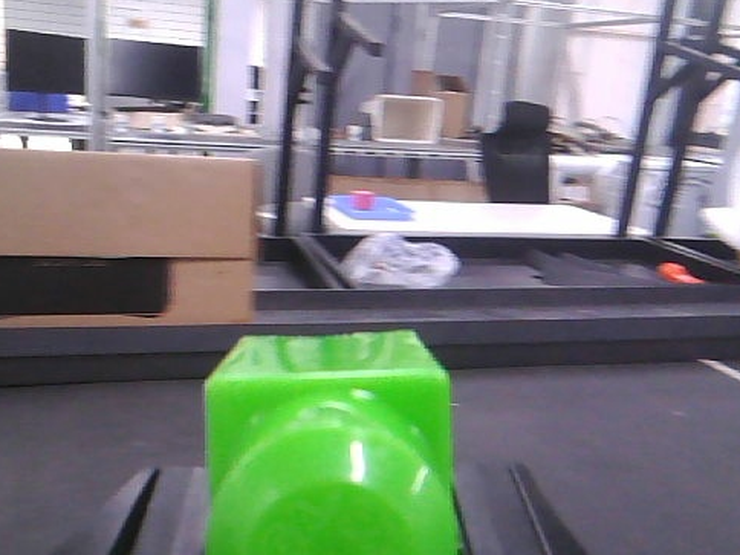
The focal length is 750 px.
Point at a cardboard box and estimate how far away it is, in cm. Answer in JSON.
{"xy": [55, 236], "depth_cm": 90.0}
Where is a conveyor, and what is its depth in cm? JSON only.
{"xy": [3, 457], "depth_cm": 76.6}
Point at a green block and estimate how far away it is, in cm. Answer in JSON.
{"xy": [326, 535], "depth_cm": 8.0}
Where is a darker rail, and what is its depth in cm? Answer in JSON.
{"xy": [537, 334], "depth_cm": 107.7}
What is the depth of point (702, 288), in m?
1.427
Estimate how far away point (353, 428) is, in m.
0.087
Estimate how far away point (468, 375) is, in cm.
106.0
